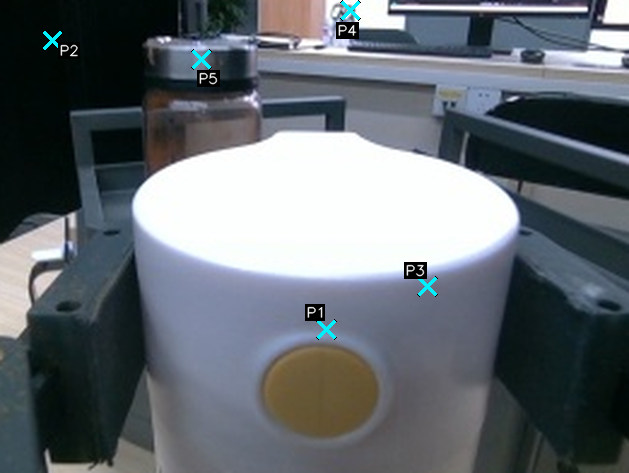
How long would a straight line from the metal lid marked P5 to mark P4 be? 1.77 m.
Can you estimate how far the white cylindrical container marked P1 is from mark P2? 1.75 m.
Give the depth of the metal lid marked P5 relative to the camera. 0.24 m.
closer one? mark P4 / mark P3 Mark P3.
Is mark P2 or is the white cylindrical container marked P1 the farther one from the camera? Mark P2.
